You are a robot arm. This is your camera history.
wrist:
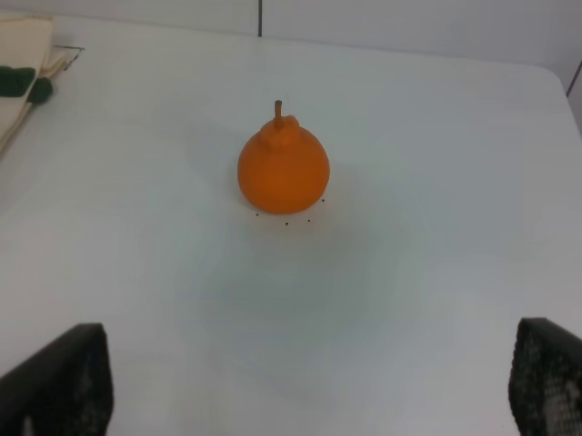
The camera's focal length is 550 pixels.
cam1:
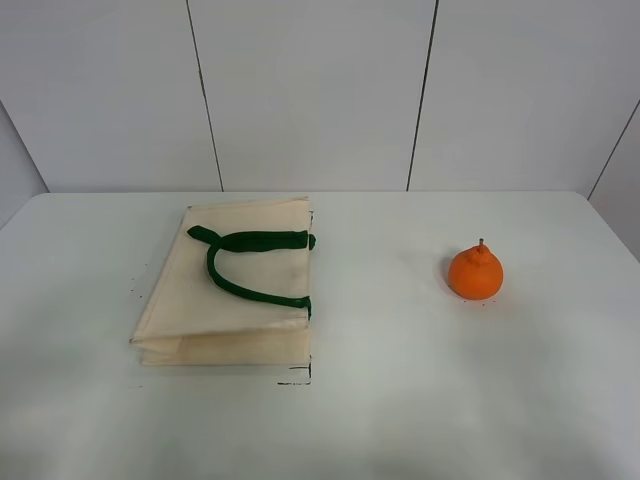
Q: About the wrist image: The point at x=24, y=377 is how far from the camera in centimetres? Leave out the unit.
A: 9.1
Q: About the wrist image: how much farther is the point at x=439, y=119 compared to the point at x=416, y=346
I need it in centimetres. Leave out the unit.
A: 16.8
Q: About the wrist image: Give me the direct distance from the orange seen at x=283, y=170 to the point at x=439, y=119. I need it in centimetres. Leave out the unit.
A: 22.1
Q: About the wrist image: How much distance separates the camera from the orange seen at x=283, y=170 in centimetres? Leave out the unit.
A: 42.6
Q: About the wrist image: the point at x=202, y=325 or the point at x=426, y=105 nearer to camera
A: point at x=202, y=325
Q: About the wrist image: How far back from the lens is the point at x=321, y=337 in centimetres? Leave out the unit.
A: 40.1
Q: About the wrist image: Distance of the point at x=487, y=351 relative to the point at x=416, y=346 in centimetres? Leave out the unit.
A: 5.1
